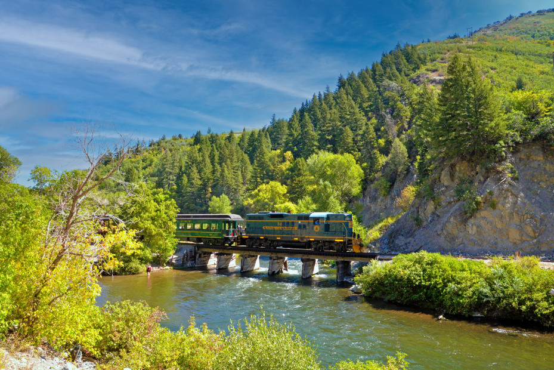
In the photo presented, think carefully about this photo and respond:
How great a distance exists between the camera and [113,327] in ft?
46.1

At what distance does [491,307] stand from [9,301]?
25295 millimetres

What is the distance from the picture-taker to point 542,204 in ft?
104

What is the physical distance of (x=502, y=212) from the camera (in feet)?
108

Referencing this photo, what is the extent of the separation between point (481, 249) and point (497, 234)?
2.13 m

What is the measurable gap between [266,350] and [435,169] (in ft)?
138

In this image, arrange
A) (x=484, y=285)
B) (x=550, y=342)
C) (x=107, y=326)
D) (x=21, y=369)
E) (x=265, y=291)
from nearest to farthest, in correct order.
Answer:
(x=21, y=369), (x=107, y=326), (x=550, y=342), (x=484, y=285), (x=265, y=291)

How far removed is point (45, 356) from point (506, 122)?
4258 cm

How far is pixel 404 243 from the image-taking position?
136 ft

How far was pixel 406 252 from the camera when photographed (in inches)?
1496

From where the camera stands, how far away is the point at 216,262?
49406mm

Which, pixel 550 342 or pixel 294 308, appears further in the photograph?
pixel 294 308

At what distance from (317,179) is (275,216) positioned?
26765mm

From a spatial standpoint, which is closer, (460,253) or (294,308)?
(294,308)

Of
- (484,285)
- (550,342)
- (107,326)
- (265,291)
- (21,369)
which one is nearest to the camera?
(21,369)

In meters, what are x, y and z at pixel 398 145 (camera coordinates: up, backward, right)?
(7.61, -64.00, 23.22)

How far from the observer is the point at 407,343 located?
60.0ft

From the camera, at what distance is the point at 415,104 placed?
3100 inches

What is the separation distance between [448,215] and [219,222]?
2880 cm

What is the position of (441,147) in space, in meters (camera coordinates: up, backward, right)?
(4.54, -40.03, 19.75)

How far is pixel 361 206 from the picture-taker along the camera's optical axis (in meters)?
63.8

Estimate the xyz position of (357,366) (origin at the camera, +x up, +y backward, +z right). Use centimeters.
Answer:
(-532, -978, 236)

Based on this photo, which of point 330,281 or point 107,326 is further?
point 330,281
